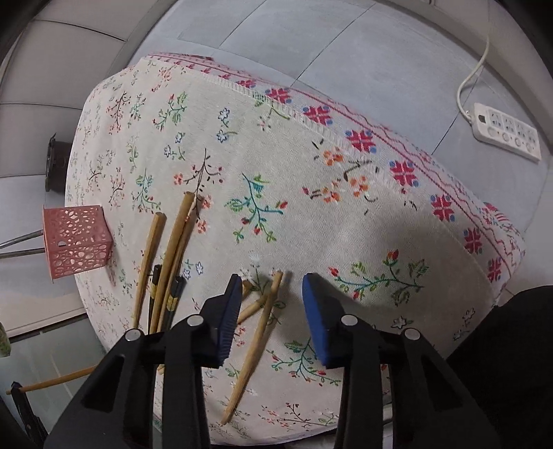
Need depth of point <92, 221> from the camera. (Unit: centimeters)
21.4 centimeters
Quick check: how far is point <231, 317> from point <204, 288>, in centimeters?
7.7 centimeters
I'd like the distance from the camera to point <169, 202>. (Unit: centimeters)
16.3 centimeters
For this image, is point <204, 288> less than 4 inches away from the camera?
No
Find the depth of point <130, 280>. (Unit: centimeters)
21.3 centimeters
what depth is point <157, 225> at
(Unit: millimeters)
169 millimeters
